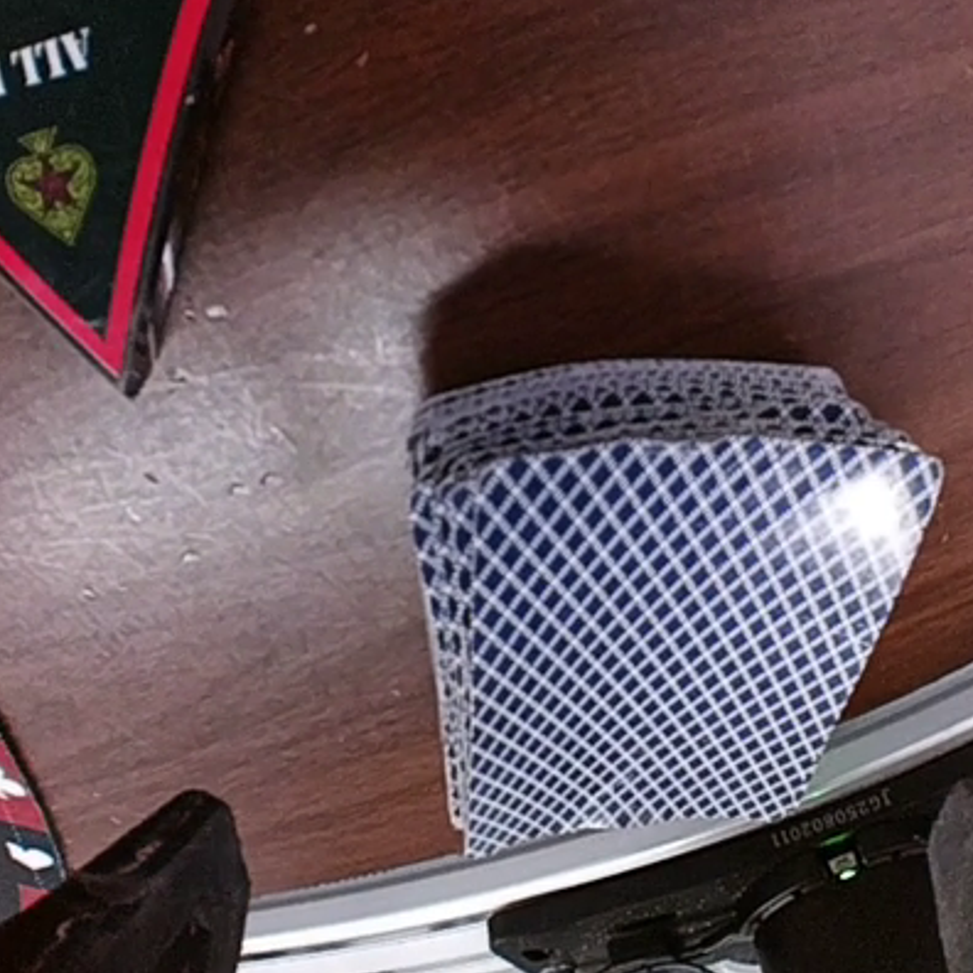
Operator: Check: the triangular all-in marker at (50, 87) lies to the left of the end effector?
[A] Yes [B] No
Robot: A
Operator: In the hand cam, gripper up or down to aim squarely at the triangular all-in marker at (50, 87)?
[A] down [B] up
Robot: B
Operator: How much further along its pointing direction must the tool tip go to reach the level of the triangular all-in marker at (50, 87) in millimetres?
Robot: 21 mm
